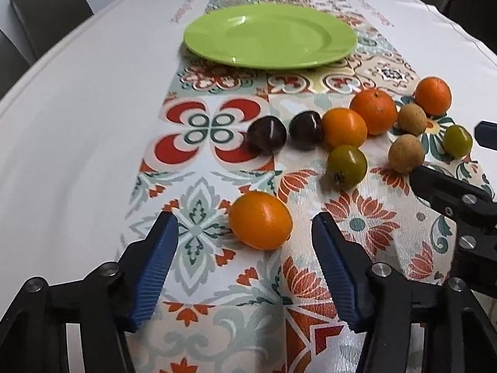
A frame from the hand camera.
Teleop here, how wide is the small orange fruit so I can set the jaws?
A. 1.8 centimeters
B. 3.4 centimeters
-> B
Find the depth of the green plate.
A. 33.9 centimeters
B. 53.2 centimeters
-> A
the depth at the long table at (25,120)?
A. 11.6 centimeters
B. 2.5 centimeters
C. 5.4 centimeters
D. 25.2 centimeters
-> D
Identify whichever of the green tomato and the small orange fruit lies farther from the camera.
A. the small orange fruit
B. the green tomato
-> B
